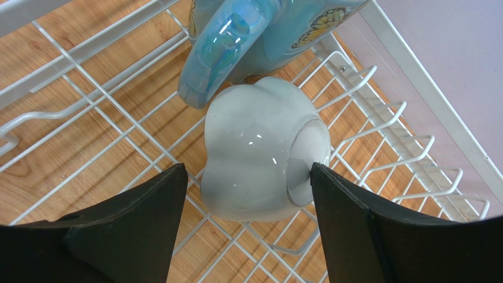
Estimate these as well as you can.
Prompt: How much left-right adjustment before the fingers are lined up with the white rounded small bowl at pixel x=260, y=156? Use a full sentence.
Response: The TCP must translate sideways to align with the white rounded small bowl, by 0.7 cm right.

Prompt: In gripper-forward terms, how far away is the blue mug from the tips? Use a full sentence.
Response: Along the gripper's pointing direction, the blue mug lies ahead of the fingertips by 1.4 cm.

